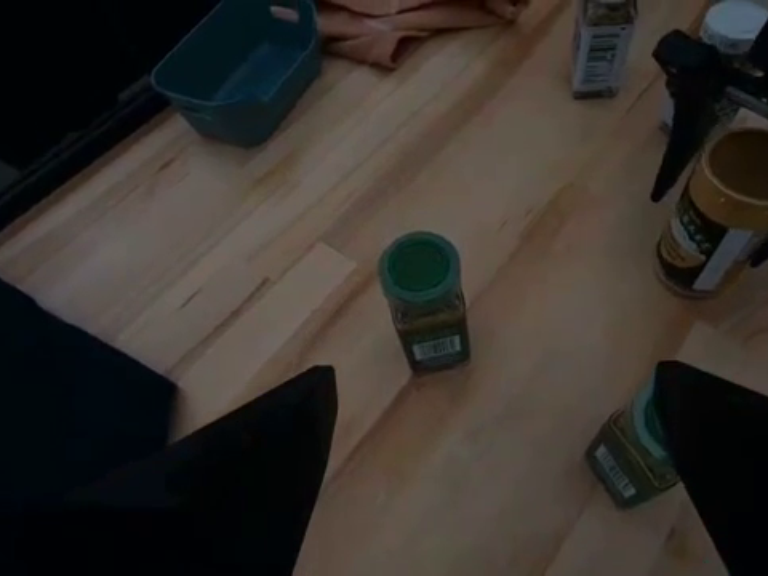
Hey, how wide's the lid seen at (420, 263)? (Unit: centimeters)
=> 4.3 cm
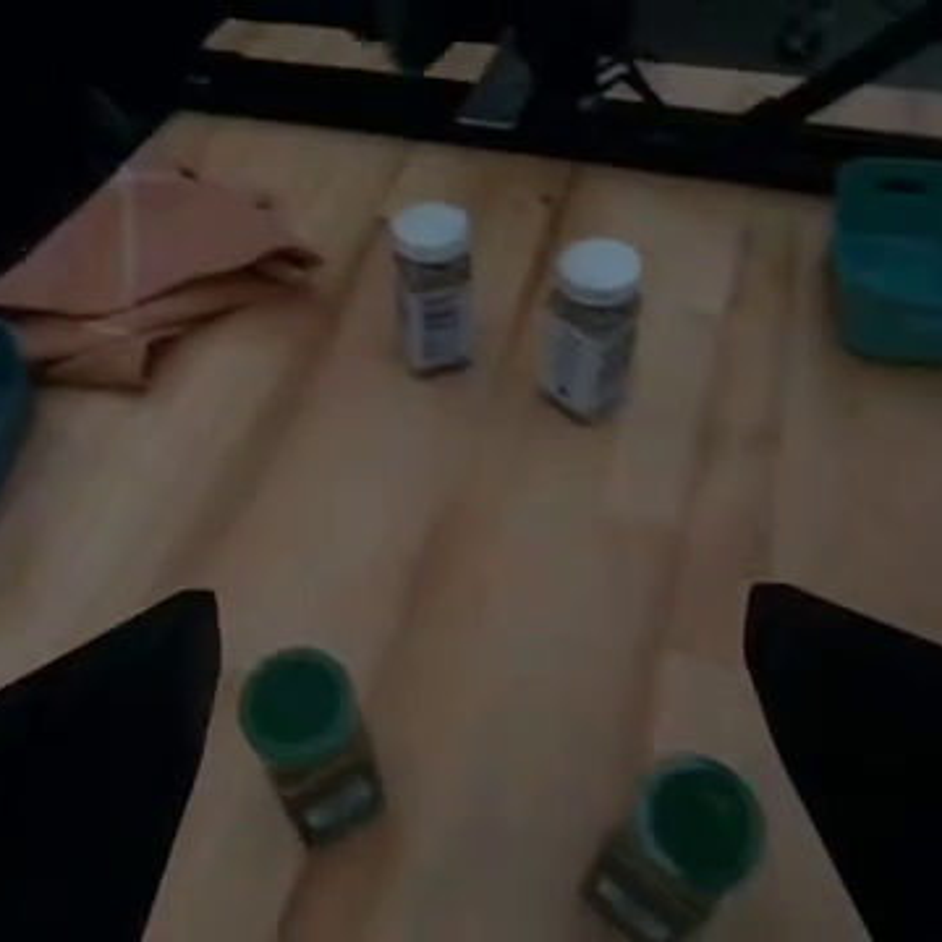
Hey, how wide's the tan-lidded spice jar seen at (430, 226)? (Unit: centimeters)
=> 4.4 cm
